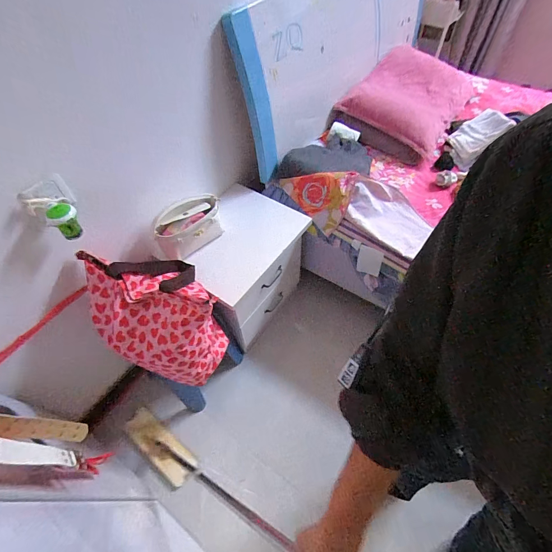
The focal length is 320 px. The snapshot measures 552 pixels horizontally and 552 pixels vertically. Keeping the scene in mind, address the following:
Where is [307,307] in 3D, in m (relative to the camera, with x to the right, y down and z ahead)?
(0.139, 0.139, 1.416)

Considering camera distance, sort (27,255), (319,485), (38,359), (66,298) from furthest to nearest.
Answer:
(319,485)
(38,359)
(66,298)
(27,255)

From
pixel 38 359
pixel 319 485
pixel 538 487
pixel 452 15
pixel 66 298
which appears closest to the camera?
pixel 538 487

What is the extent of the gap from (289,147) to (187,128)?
52.7cm

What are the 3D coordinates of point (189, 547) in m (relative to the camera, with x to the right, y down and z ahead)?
(-0.254, 0.801, 0.950)

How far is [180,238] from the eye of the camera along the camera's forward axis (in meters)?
0.969

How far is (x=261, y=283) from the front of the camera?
3.637 ft

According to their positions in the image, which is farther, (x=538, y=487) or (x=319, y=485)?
(x=319, y=485)

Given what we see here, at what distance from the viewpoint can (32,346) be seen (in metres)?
0.986

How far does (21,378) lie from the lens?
3.243 feet

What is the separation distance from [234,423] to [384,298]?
748mm

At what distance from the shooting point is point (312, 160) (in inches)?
50.94

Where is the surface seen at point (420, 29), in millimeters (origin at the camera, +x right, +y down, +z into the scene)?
(812, -1386, 1808)

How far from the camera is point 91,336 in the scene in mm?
1091

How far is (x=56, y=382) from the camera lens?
3.462 feet

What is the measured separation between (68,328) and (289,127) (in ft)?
3.984

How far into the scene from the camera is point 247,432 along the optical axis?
4.007 ft

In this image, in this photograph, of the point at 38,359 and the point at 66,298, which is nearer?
the point at 66,298

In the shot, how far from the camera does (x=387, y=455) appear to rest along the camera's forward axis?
389mm

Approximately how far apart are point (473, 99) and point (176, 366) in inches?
71.97

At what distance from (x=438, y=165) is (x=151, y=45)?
112.6cm

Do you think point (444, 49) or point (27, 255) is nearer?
point (27, 255)

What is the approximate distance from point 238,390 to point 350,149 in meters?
1.093
